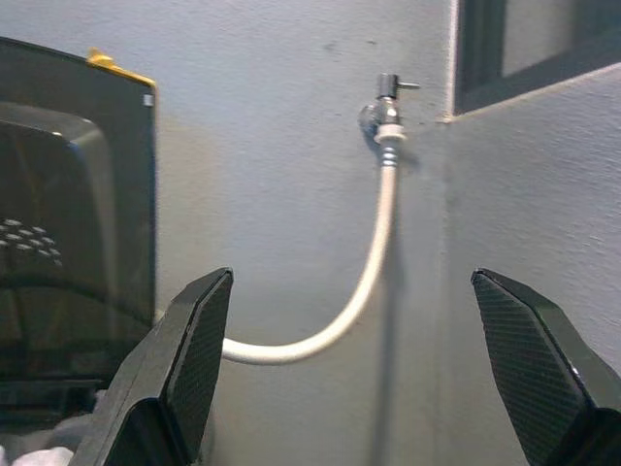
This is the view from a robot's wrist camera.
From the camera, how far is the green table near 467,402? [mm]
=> I can't spot any green table.
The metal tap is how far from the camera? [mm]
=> 477 millimetres
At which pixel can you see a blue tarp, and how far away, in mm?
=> No blue tarp in view, so I can't say.
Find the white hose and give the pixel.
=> 374,263
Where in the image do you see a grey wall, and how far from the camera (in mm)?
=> 291,146, 521 millimetres
